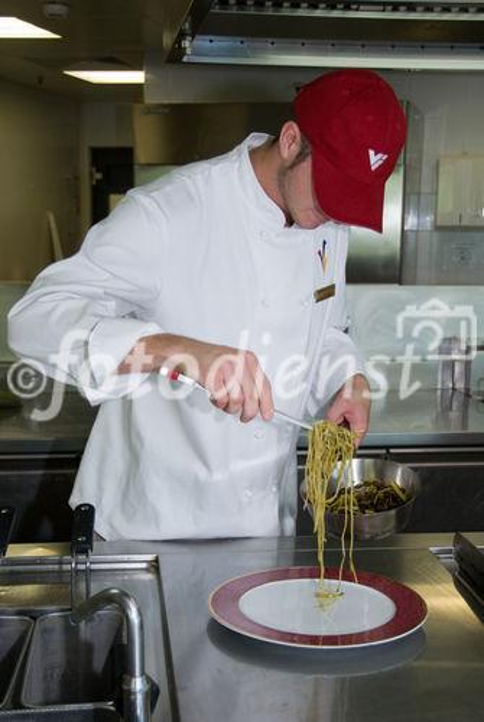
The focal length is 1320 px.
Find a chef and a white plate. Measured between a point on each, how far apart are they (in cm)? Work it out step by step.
Chef: pixel (217, 321), depth: about 232.6 cm
White plate: pixel (311, 621), depth: about 184.2 cm
Offset in the image plane: about 45.6 cm
Depth offset = 232.6 - 184.2 = 48.4 cm
Total distance = sqrt(offset in the image plane^2 + depth offset^2) = sqrt(45.6^2 + 48.4^2) = 66.5 cm
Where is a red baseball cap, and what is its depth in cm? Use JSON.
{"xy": [351, 142], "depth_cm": 206.6}
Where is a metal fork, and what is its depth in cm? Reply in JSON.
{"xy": [205, 390], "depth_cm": 196.4}
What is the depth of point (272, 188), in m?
2.33
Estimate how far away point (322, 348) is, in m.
2.54
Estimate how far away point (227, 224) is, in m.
2.35
